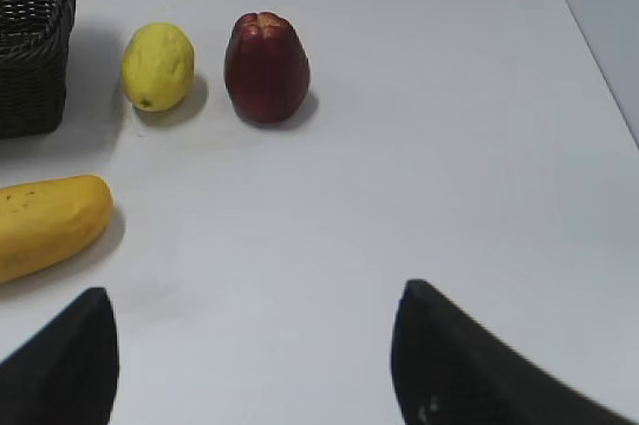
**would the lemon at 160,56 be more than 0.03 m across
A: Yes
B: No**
A

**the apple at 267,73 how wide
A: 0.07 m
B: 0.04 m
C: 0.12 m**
A

